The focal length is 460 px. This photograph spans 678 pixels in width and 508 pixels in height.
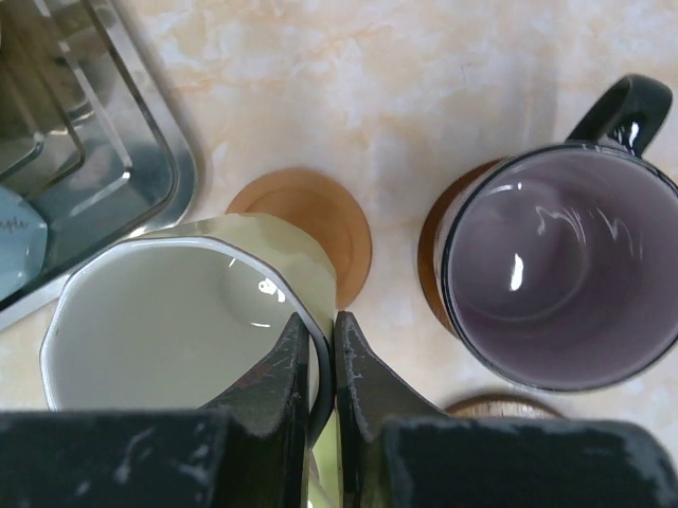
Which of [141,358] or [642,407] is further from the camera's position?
[642,407]

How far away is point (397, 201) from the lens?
26.0 centimetres

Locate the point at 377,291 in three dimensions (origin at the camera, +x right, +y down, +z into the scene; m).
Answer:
(0.022, 0.022, 0.266)

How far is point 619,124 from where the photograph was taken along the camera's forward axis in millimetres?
167

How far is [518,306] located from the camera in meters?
0.245

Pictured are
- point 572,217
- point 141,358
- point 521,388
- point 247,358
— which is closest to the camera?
point 141,358

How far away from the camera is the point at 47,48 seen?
0.916 ft

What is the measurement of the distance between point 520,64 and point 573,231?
94 millimetres

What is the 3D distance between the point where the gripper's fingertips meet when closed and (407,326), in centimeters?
12.6

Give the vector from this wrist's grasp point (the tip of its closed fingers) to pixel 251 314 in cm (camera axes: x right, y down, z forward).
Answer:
(-3.3, 0.4, 4.4)

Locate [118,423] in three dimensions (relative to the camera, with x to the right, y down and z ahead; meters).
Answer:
(-0.016, 0.012, 0.032)

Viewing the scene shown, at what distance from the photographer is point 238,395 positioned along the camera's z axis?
80 millimetres

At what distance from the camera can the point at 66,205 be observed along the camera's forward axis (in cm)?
28.6

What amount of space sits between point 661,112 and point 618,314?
0.080 metres

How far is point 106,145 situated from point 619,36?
0.971 feet

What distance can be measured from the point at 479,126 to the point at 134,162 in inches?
8.03

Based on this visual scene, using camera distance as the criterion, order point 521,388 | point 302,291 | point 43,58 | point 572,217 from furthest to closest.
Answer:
point 43,58
point 521,388
point 572,217
point 302,291

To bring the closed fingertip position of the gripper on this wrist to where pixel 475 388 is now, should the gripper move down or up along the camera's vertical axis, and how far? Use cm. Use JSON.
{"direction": "down", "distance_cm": 5.6}

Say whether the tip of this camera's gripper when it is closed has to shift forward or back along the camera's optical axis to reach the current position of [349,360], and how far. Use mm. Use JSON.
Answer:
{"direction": "back", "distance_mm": 49}

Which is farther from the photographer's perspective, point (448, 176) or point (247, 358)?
point (448, 176)

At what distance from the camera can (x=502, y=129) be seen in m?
0.249

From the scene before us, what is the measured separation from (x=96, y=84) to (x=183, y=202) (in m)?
0.093

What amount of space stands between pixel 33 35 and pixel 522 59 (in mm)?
291

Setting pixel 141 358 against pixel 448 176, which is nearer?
pixel 141 358

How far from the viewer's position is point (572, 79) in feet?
0.796

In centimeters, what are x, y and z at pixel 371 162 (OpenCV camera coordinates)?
(1.8, -5.2, 26.0)

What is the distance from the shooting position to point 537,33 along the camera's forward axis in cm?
24.3
